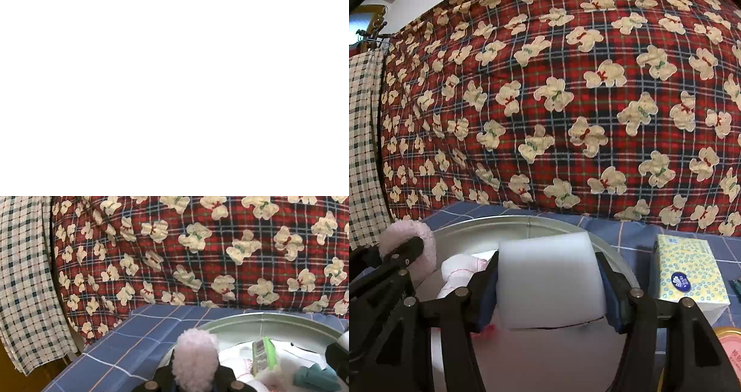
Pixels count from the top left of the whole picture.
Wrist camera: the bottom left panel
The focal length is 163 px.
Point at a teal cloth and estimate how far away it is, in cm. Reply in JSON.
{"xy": [316, 377], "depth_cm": 14.8}
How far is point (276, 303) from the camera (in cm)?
36.4
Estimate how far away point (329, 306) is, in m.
0.320
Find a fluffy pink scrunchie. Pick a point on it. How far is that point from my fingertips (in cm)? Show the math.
Where the fingertips would meet: pixel (193, 355), depth: about 13.1 cm
Fluffy pink scrunchie: pixel (194, 357), depth: about 9.2 cm
Forward = object depth - fingertip depth = 9.2 - 13.1 = -3.9 cm
Right of the fingertips: about 0.1 cm
Down from the fingertips: about -0.9 cm
Total distance = sqrt(forward^2 + right^2 + down^2) = sqrt((-3.9)^2 + 0.1^2 + (-0.9)^2) = 4.0 cm
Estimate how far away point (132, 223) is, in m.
0.356
